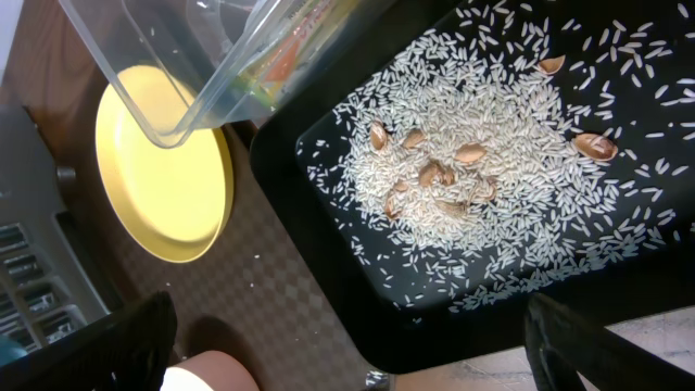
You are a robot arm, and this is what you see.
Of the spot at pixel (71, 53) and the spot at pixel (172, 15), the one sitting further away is the spot at pixel (71, 53).
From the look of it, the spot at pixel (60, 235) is 17 inches from the camera.
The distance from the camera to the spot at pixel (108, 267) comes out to 17 inches.
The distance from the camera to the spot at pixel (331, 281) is 10 inches.
